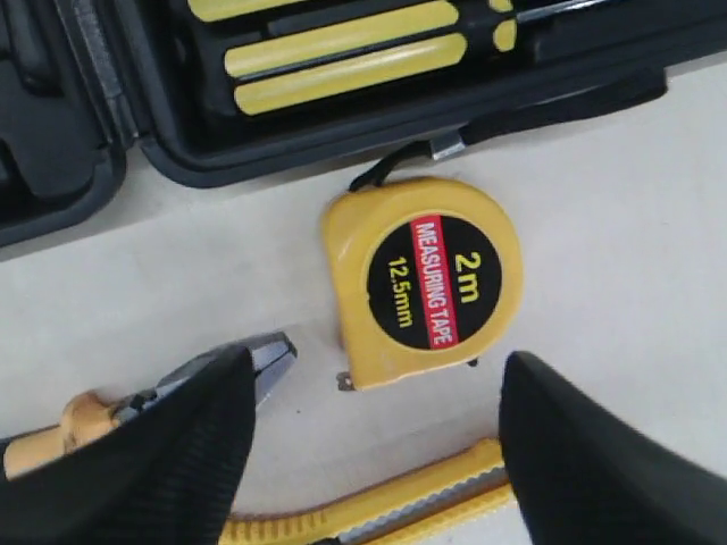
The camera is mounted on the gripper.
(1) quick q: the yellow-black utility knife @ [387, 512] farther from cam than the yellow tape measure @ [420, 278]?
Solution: yes
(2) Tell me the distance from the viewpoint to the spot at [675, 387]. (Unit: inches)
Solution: 8.2
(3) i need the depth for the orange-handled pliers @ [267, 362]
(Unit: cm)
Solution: 16.5
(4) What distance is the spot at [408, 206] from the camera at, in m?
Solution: 0.159
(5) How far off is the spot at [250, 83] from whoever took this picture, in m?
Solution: 0.144
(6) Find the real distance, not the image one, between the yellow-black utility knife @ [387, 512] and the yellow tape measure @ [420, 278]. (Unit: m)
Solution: 0.085
